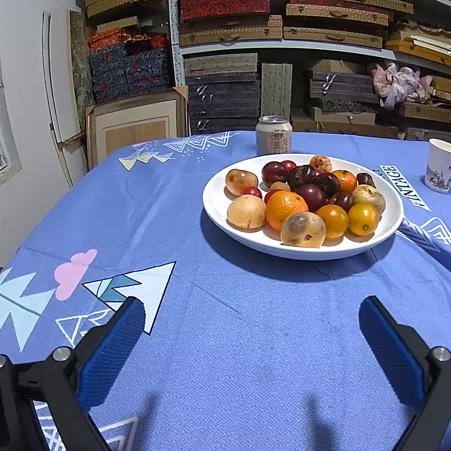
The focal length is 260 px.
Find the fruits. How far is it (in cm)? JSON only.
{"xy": [307, 195], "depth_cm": 29.8}
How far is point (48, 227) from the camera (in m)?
0.326
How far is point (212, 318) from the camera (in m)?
0.213
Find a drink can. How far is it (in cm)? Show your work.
Position in the image: (274, 136)
Opposite edges: (255, 135), (292, 134)
Apparent span = sqrt((292 - 255)**2 + (135 - 134)**2) = 37 px
True span ~ 6.3 cm
Distance = focal length * true span / apparent span = 260 * 6.3 / 37 = 44.3 cm
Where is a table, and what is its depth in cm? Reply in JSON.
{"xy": [255, 371], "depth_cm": 17.1}
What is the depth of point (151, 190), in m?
0.411
